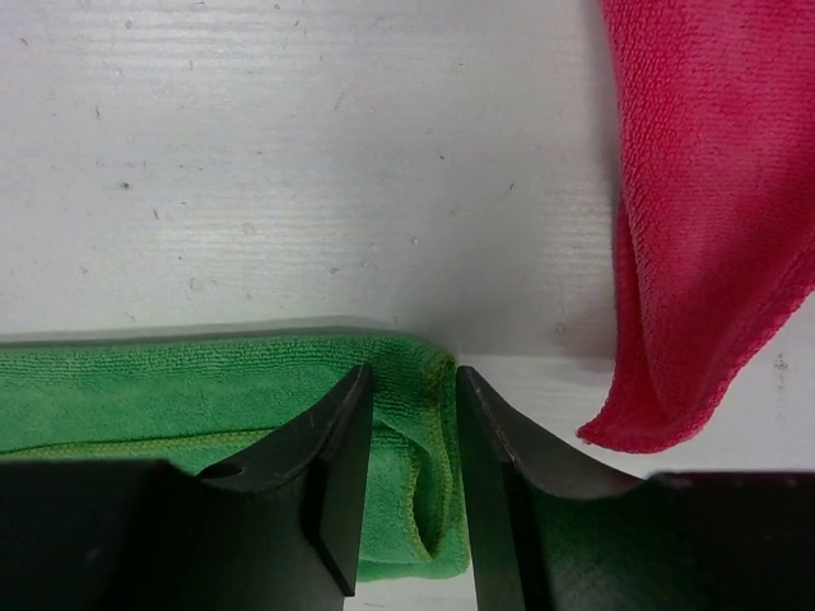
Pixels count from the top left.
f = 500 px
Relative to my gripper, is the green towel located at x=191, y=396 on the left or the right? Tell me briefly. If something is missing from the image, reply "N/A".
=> From what I can see, left.
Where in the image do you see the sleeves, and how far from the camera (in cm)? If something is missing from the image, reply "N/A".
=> N/A
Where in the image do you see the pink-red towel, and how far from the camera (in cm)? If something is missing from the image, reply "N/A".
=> x=713, y=217, 11.3 centimetres
